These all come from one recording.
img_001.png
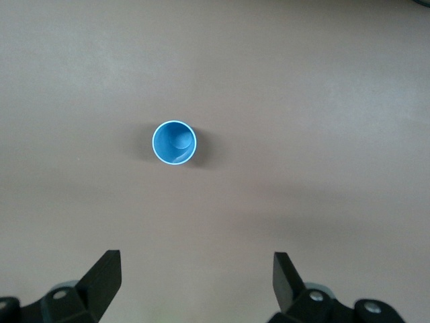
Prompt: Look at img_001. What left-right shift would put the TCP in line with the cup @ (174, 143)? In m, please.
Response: 0.077 m left

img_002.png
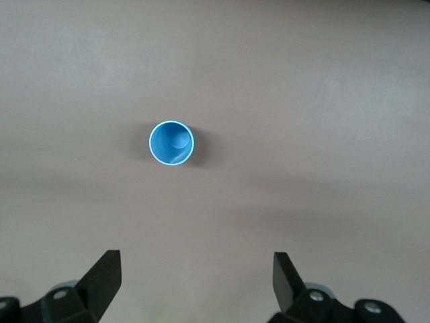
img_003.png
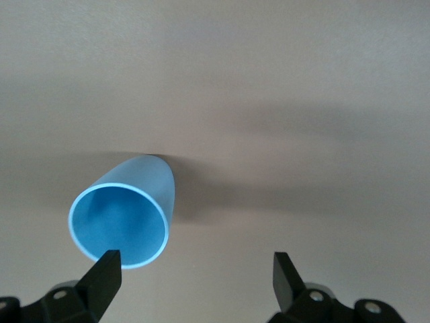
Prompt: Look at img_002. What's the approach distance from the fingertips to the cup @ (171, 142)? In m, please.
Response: 0.403 m

